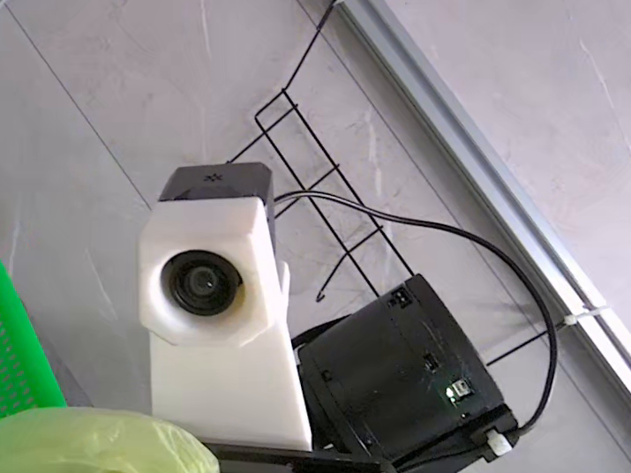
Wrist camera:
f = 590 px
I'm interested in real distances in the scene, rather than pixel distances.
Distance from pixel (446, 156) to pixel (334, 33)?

16.6 cm

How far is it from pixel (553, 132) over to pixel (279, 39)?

28.0 cm

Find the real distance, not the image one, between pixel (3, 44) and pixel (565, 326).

68.5 cm

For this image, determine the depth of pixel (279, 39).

68.2 cm

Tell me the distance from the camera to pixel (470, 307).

69.9 cm

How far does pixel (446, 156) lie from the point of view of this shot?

68.6 cm

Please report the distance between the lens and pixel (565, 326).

69.7 cm

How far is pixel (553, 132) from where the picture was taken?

68.4 cm

